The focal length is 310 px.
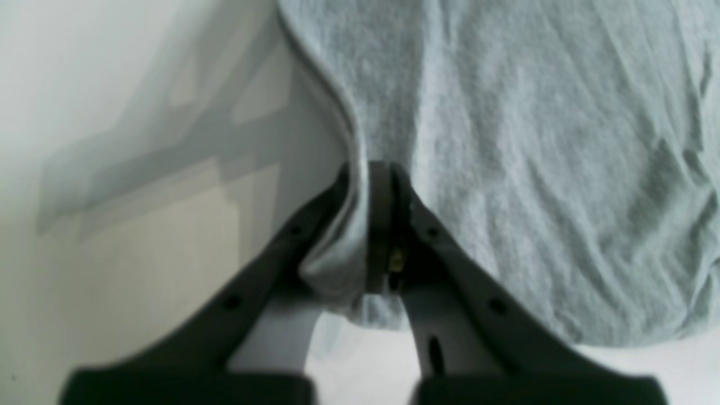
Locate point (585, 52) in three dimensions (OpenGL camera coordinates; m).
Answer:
(0.126, 0.088, -0.174)

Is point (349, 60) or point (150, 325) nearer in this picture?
point (150, 325)

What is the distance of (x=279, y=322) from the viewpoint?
69mm

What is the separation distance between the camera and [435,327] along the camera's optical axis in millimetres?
78

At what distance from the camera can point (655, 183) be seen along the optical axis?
174 mm

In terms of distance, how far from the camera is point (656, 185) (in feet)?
0.57

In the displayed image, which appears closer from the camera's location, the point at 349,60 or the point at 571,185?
the point at 349,60

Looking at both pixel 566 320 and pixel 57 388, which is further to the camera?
pixel 566 320

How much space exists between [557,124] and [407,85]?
0.281 ft

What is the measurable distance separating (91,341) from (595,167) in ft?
0.73

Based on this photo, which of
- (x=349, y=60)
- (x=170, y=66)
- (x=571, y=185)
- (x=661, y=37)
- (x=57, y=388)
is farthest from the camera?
(x=661, y=37)

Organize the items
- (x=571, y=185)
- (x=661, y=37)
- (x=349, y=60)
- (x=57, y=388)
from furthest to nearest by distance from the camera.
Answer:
1. (x=661, y=37)
2. (x=571, y=185)
3. (x=349, y=60)
4. (x=57, y=388)

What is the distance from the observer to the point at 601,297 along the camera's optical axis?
0.14 meters

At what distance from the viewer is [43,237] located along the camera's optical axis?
88mm

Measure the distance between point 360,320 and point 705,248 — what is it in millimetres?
214

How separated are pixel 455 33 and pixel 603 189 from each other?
4.42 inches

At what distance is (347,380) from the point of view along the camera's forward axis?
0.10 metres

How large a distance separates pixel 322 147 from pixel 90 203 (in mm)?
75

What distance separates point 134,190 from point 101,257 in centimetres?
2.2

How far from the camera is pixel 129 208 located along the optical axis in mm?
95

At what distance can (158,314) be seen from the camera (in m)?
0.09

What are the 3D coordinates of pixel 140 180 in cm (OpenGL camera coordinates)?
(-7.2, 0.8, -9.8)

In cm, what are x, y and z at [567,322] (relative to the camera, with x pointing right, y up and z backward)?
(9.1, -5.3, -13.7)
